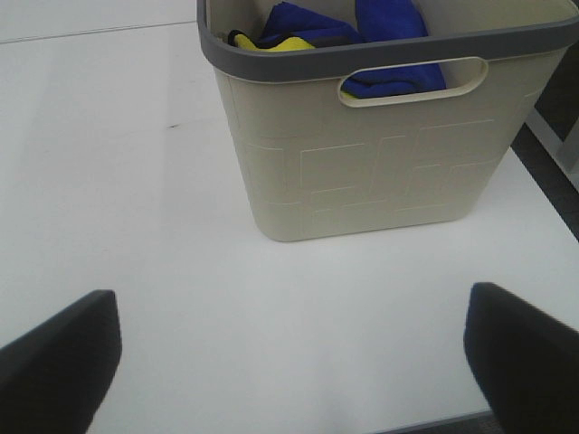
Operator: Along the camera's depth axis, how much farther is the spot at pixel (195, 51) than the beige basket at (380, 172)?
Robot: 0.29 m
Operator: Now determine: the spot at pixel (76, 75) or the spot at pixel (374, 389), which is farther from the camera?
Robot: the spot at pixel (76, 75)
Operator: What's the distance from my viewpoint to the spot at pixel (494, 129)?
Robot: 0.33 m
Operator: Compare the depth of the spot at pixel (42, 221) and the spot at pixel (60, 70); which is closer to the camera?
Robot: the spot at pixel (42, 221)
Operator: Distance of the spot at pixel (338, 31) from the lens?
Robot: 0.56 m
Operator: If you measured straight from the beige basket at (380, 172) to the spot at pixel (60, 70) with a ruler, what would you get?
Robot: 0.50 m
